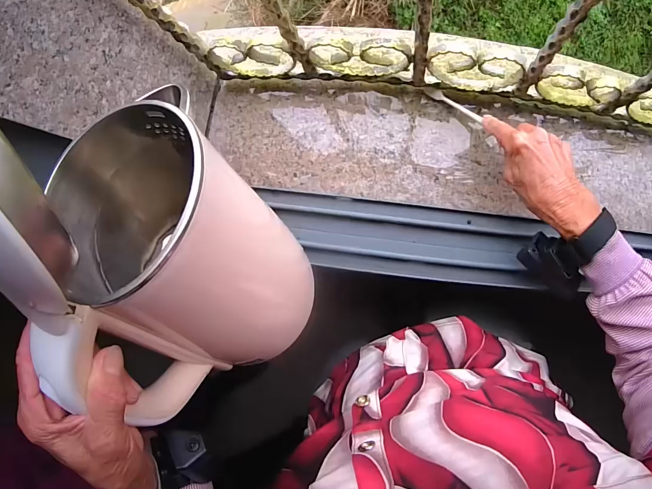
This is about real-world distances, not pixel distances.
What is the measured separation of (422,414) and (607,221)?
0.234m

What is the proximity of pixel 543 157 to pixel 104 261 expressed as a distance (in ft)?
1.218

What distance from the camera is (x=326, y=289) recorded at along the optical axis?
1.375 m

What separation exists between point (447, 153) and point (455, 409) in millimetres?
282

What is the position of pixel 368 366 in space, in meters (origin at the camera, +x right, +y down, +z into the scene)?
(0.044, 0.131, 0.379)

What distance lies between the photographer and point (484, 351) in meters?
0.350

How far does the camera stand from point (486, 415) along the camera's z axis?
0.702ft

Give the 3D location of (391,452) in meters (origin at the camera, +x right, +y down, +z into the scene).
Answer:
(0.040, 0.140, 0.215)

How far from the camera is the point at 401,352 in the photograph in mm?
368

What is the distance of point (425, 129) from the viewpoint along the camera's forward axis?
401 mm

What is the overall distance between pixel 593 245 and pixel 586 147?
18.9 cm

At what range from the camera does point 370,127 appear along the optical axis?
41.3 cm

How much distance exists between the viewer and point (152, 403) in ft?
0.735

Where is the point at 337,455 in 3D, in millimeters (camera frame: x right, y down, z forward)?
(5, 154, 237)

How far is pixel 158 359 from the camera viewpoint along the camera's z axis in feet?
0.936

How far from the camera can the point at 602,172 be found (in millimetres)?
359

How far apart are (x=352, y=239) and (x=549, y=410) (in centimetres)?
25.1
